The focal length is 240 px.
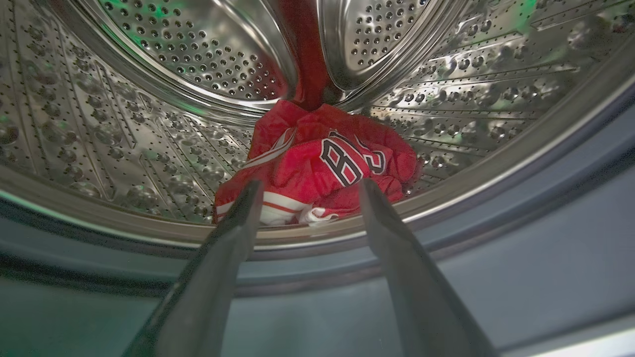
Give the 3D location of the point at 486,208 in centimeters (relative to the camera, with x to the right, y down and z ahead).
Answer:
(11.1, 2.4, 15.8)

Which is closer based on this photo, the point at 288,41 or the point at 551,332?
the point at 551,332

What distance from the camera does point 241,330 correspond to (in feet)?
0.435

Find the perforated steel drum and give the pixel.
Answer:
(149,124)

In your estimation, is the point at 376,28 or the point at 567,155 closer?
the point at 567,155

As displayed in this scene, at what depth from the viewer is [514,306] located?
0.122 metres

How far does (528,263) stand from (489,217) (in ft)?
0.107

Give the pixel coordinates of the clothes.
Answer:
(317, 158)

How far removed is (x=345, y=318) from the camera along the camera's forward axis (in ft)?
0.477

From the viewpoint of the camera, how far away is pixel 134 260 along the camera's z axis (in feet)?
0.411

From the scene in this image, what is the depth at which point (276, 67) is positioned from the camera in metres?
0.384

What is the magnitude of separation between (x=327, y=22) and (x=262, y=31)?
3.71 inches

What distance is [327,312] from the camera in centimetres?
14.8

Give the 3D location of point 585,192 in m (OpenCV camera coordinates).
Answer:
(0.141, 0.011, 0.122)

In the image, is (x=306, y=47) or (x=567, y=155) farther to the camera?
(x=306, y=47)

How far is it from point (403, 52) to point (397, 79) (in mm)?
41

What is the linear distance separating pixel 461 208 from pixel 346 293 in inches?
3.82

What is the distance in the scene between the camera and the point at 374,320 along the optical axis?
14.3 centimetres

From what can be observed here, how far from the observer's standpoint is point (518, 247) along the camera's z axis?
0.448 ft
